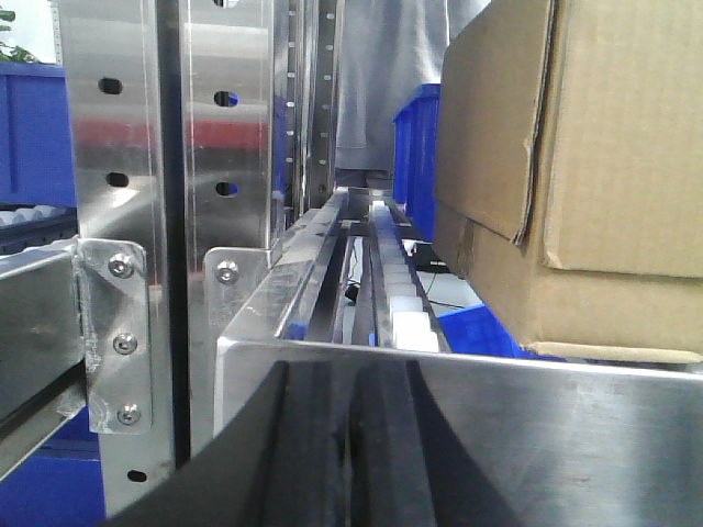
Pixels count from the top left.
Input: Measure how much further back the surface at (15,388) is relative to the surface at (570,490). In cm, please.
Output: 11.3cm
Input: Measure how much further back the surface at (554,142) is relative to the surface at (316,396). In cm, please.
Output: 14.5cm
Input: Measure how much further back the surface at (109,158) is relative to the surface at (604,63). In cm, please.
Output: 5.6cm
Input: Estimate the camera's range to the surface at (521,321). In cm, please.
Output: 25.6cm
